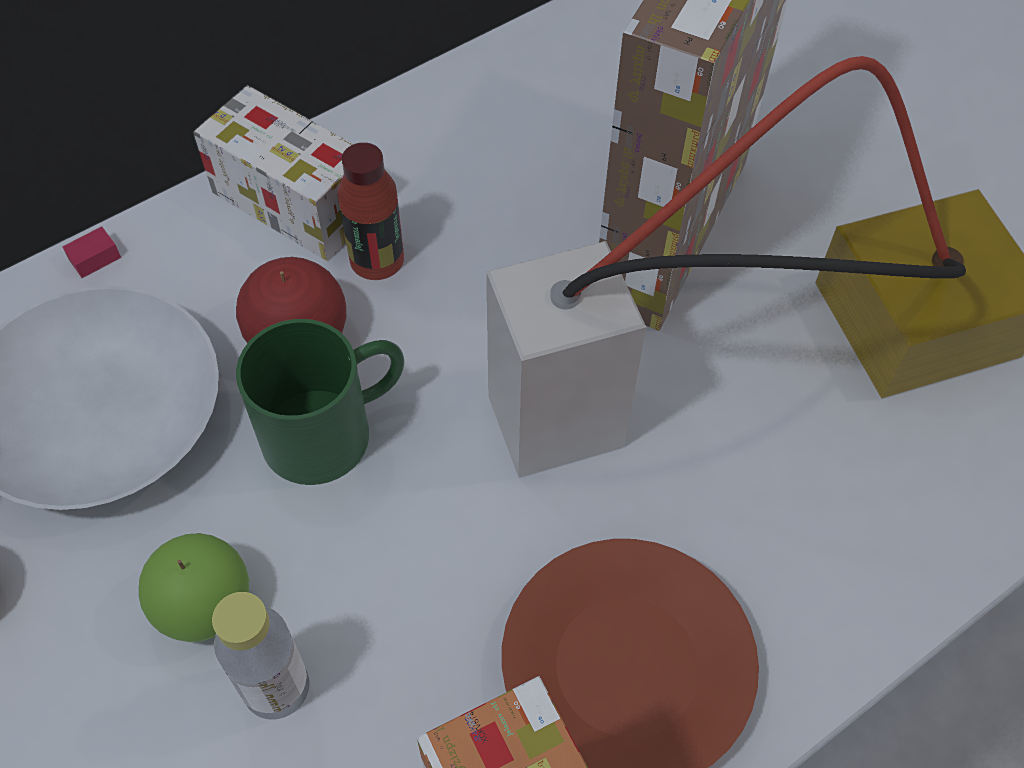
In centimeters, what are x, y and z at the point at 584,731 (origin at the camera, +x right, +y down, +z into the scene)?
(4.6, 22.1, 74.7)

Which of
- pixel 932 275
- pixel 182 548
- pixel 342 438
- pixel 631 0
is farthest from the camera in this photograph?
pixel 631 0

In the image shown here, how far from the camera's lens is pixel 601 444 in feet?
2.77

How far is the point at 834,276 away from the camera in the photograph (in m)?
0.91

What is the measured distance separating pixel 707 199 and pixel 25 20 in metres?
0.74

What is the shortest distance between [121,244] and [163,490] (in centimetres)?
23.3

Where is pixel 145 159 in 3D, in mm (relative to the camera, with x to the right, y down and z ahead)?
(-439, -269, 1408)

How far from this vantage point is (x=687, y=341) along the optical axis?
91.2cm

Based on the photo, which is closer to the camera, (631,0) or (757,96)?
(757,96)

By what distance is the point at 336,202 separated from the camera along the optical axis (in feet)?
3.00

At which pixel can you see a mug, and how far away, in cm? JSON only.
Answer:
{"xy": [305, 384], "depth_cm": 87.1}

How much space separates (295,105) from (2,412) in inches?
29.36

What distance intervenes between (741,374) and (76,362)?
0.51m

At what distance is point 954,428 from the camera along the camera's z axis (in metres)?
0.87

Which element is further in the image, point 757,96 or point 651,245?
point 757,96

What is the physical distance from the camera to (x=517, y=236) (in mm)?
965

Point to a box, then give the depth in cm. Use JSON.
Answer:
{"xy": [276, 168], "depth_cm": 90.4}

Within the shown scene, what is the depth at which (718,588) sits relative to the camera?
78.3cm

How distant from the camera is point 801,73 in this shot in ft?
3.50
